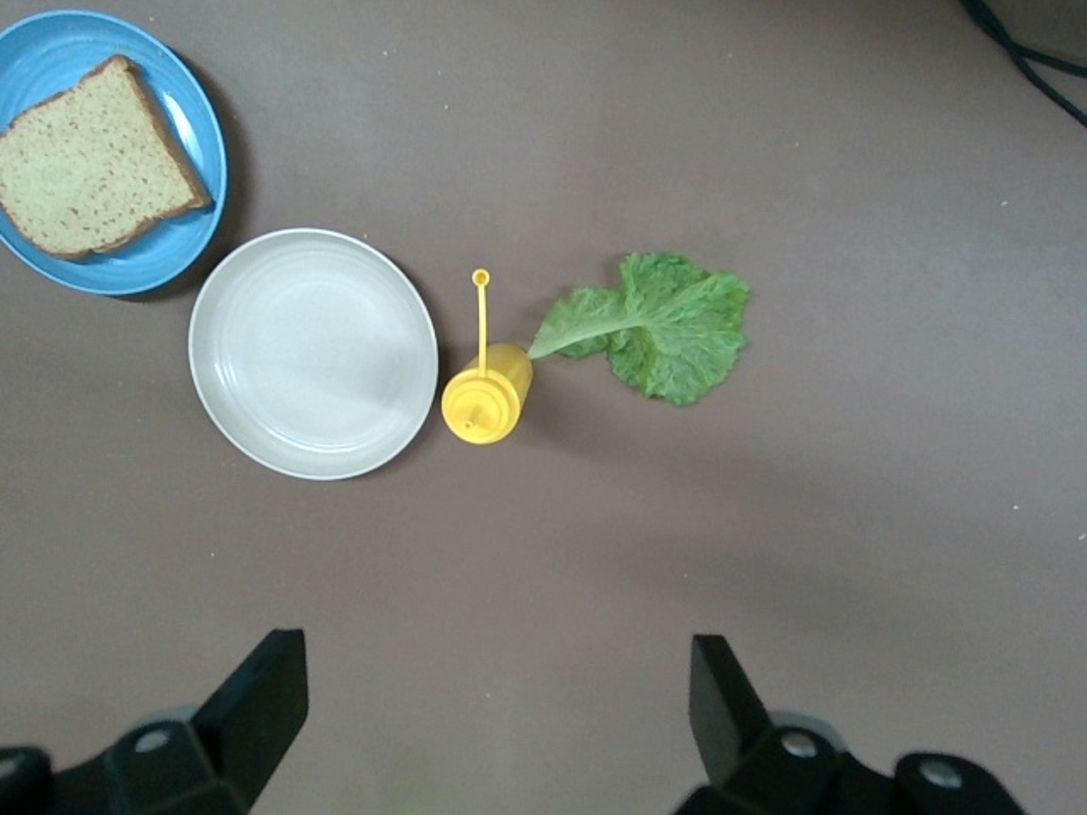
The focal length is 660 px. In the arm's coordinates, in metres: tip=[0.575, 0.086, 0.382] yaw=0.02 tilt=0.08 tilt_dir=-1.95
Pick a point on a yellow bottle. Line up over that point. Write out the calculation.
Yellow bottle: at (484, 394)
Going straight down, the gripper lands at: (544, 394)
Gap right in the picture ~ -0.031 m
Gap up in the picture ~ 0.026 m
Picture right, in the arm's axes = (cos(yaw), sin(yaw)) = (cos(0.02), sin(0.02)) = (1.000, 0.020)
Picture up, in the arm's axes = (-sin(yaw), cos(yaw)) = (-0.020, 1.000)
Move = gap right * picture right + gap up * picture up = -0.031 * (1.000, 0.020) + 0.026 * (-0.020, 1.000) = (-0.032, 0.025) m
Goal = tip + move = (0.575, 0.086) + (-0.032, 0.025) = (0.543, 0.111) m
Length of the move = sqrt((-0.032)**2 + 0.025**2) = 0.041 m
Already lined up (within 0.02 m)? 0.041 >= 0.02, so no
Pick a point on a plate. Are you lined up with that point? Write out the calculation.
Plate: at (311, 335)
Going straight down, the gripper lands at: (544, 394)
Gap right in the picture ~ -0.188 m
Gap up in the picture ~ 0.051 m
Picture right, in the arm's axes = (cos(yaw), sin(yaw)) = (cos(0.02), sin(0.02)) = (1.000, 0.020)
Picture up, in the arm's axes = (-sin(yaw), cos(yaw)) = (-0.020, 1.000)
Move = gap right * picture right + gap up * picture up = -0.188 * (1.000, 0.020) + 0.051 * (-0.020, 1.000) = (-0.189, 0.047) m
Goal = tip + move = (0.575, 0.086) + (-0.189, 0.047) = (0.386, 0.133) m
Length of the move = sqrt((-0.189)**2 + 0.047**2) = 0.195 m
Lined up (within 0.02 m)? 0.195 >= 0.02, so no
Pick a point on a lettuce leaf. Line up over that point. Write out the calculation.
Lettuce leaf: at (666, 330)
Going straight down, the gripper lands at: (544, 394)
Gap right in the picture ~ 0.095 m
Gap up in the picture ~ 0.053 m
Picture right, in the arm's axes = (cos(yaw), sin(yaw)) = (cos(0.02), sin(0.02)) = (1.000, 0.020)
Picture up, in the arm's axes = (-sin(yaw), cos(yaw)) = (-0.020, 1.000)
Move = gap right * picture right + gap up * picture up = 0.095 * (1.000, 0.020) + 0.053 * (-0.020, 1.000) = (0.094, 0.055) m
Goal = tip + move = (0.575, 0.086) + (0.094, 0.055) = (0.669, 0.141) m
Length of the move = sqrt(0.094**2 + 0.055**2) = 0.109 m
Already lined up (within 0.02 m)? 0.109 >= 0.02, so no
